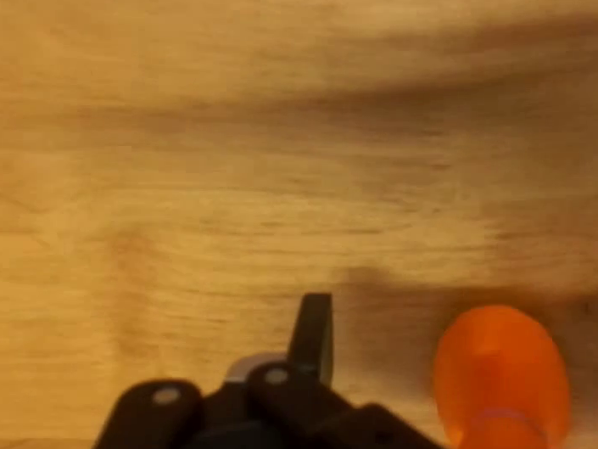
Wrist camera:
Of the orange duck at <499, 367> and the point at <51, 403>, nearest the camera position is the orange duck at <499, 367>.
The photo places the point at <586, 195> at a depth of 16 centimeters.
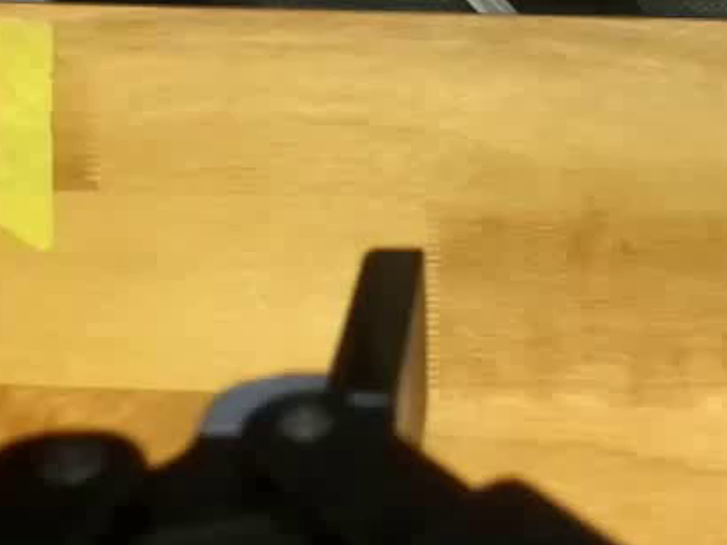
Of the point at <383, 530> and the yellow tape strip at <22, 131>, nearest the camera position is the point at <383, 530>.
The photo places the point at <494, 230> at a depth of 50 centimeters.
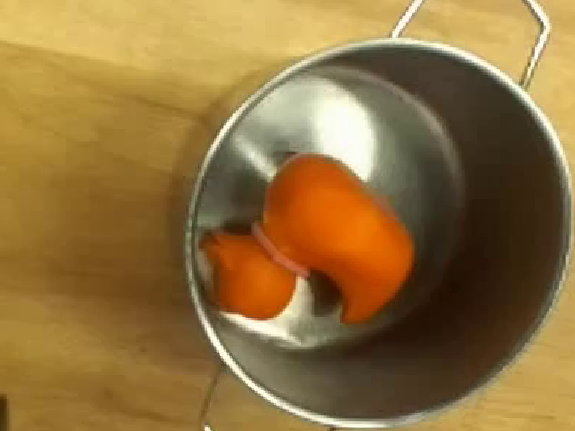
The photo places the pot at <508, 207> at a depth of 31 centimeters.
